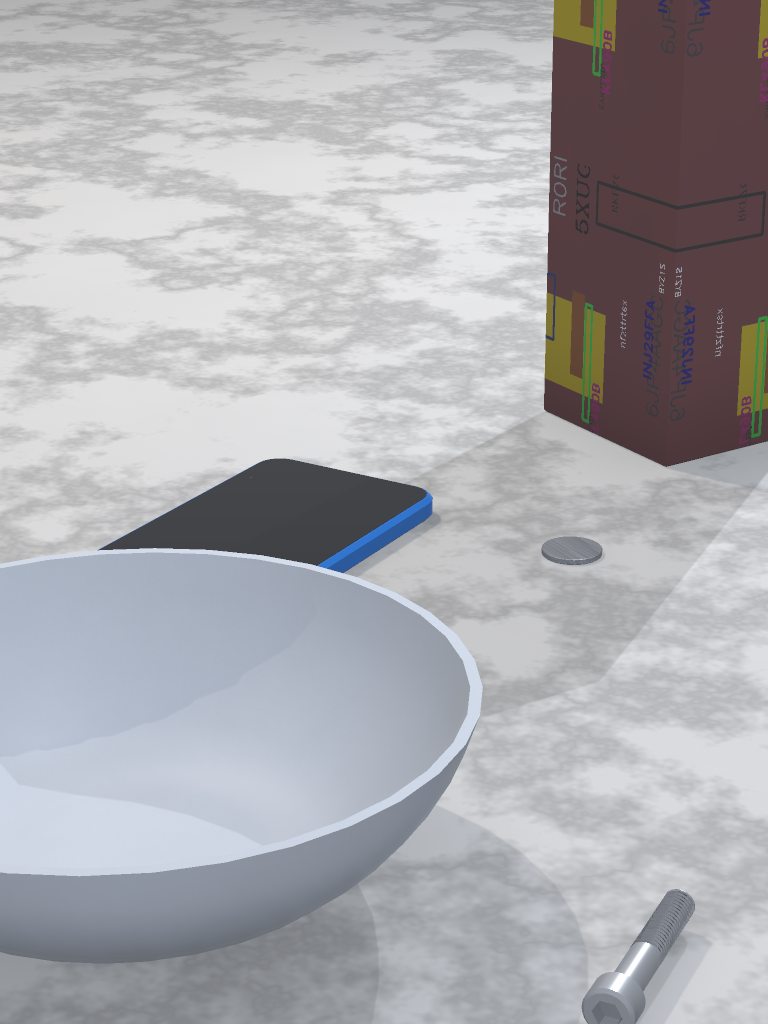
Check which of the coin at 572,550 and the bolt at 638,964 is farther from the camera.
Answer:
coin
Given the point at 303,475 and the point at 387,224, return the one closer to the camera.
Answer:
point at 303,475
What distance is the point at 352,842 from the camera at (centimeters)? Number only.
Answer:
49.7
Next: depth of the point at 246,61 minus depth of the point at 29,283. (Unit: centimeters) Number only.
Answer:
48.7
